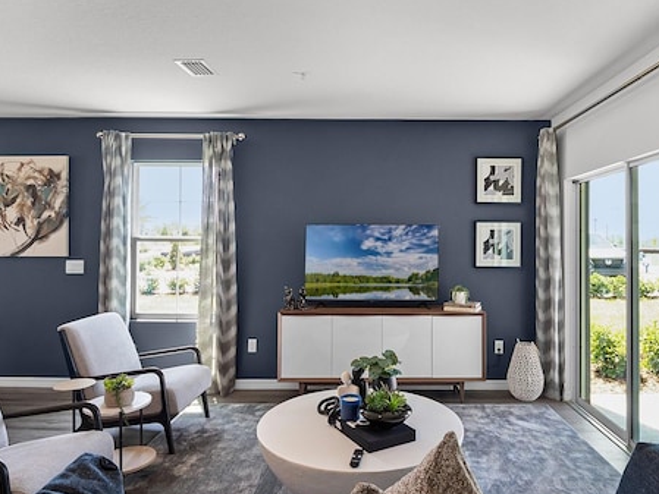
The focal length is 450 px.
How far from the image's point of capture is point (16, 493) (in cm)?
196

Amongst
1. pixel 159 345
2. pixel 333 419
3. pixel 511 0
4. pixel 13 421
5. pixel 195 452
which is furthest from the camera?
pixel 159 345

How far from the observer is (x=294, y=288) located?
4.45m

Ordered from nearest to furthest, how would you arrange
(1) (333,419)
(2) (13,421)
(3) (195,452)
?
(1) (333,419)
(3) (195,452)
(2) (13,421)

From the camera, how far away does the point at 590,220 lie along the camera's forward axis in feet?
11.9

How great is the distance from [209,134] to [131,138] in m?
0.78

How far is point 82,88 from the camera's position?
3683mm

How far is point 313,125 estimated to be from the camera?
4.42 metres

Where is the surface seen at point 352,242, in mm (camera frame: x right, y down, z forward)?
(236, -47, 4250)

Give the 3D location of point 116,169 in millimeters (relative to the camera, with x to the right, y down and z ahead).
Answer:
(-1973, -740, 4441)

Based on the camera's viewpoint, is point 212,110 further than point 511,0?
Yes

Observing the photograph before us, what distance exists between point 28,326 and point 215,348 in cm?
191

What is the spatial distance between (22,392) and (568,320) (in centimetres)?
505

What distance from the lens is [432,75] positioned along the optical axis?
121 inches

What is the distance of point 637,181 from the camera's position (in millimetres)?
2846

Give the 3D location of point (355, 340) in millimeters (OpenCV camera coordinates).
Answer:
(249, 821, 4012)

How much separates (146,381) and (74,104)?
251cm

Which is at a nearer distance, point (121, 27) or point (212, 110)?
point (121, 27)

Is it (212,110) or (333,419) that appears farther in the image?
(212,110)

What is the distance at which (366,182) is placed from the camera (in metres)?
4.38

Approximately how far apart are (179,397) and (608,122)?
141 inches

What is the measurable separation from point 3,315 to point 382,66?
4.33m

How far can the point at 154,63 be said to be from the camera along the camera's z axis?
3.10 m
